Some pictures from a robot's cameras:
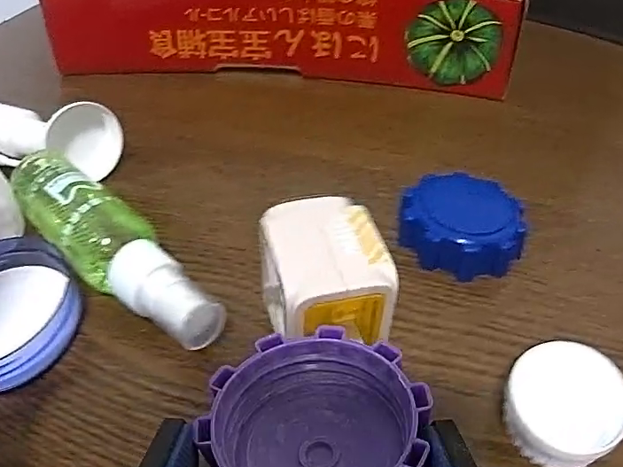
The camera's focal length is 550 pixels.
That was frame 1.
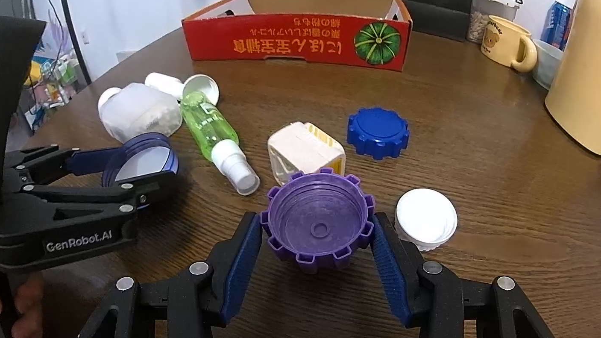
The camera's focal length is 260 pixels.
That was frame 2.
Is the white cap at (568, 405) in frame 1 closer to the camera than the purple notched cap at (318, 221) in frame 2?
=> No
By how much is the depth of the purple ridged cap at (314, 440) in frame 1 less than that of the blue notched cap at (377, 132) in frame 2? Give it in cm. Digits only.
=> 7.7
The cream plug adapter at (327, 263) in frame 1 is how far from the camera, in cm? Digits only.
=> 15.1
